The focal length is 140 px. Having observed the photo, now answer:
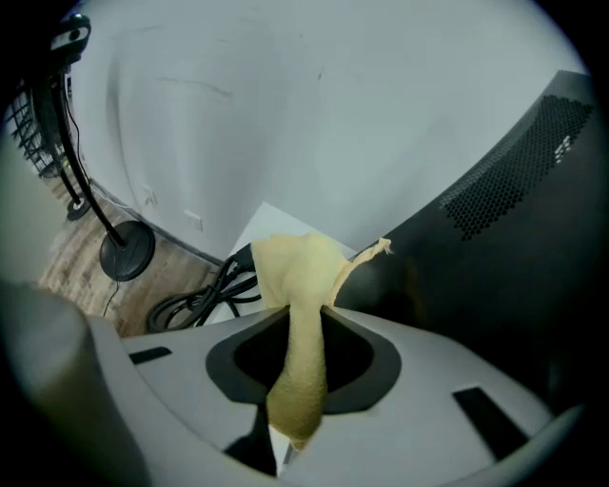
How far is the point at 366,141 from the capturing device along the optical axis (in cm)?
26.7

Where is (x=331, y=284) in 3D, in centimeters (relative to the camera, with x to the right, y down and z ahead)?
(2.1, 3.8, 11.7)

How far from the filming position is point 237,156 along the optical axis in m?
0.33

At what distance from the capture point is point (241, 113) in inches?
10.02

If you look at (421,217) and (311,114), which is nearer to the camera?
(421,217)

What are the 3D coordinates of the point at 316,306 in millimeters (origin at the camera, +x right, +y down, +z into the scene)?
(7, 52, 105)

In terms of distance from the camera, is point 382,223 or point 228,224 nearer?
point 382,223

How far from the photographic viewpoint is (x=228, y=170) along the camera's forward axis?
36.5 centimetres

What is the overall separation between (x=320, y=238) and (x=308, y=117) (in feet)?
0.93

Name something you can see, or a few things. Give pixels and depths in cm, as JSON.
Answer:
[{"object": "bunched pale yellow cloth", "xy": [296, 277], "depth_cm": 11.8}]

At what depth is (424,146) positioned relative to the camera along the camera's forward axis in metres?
0.24

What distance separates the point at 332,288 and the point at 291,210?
1.133 feet

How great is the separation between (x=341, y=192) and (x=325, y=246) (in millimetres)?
277

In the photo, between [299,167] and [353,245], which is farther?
[353,245]

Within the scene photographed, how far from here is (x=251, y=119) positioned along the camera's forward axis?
0.866 ft

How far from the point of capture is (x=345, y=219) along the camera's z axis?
0.42m

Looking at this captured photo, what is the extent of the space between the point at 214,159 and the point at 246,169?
0.11 m

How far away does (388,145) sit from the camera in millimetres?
262
